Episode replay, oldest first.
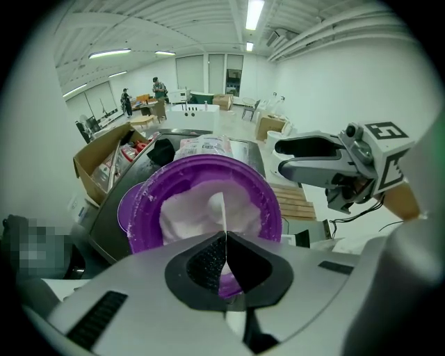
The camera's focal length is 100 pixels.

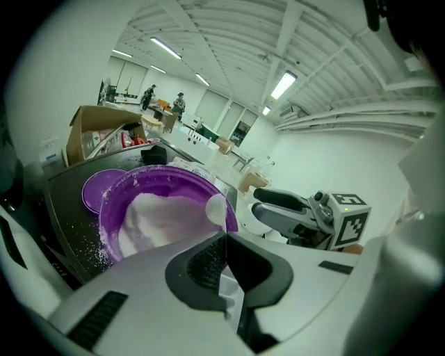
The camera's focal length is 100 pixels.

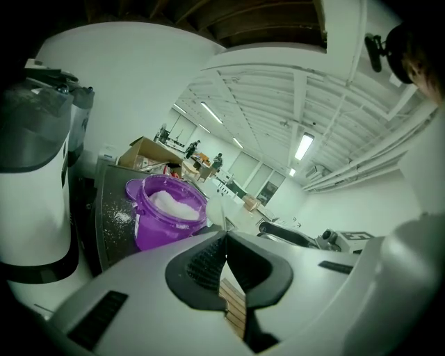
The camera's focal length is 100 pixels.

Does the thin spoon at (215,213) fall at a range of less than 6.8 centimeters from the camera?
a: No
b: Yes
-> a
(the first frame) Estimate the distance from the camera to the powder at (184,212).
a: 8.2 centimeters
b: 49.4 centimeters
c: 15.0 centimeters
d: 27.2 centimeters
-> c
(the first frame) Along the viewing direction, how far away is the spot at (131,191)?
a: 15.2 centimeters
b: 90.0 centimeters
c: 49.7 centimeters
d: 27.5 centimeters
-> d
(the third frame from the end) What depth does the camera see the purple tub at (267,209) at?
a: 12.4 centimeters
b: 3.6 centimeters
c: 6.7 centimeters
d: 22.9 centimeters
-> a
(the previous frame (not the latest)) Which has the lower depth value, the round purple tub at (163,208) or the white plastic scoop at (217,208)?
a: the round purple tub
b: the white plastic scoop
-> b
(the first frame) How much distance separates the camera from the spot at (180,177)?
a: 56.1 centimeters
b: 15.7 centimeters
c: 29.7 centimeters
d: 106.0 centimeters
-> b
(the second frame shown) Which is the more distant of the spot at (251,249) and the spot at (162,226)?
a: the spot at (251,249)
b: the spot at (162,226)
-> b
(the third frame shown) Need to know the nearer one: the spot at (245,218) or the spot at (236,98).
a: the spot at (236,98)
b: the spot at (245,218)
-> a
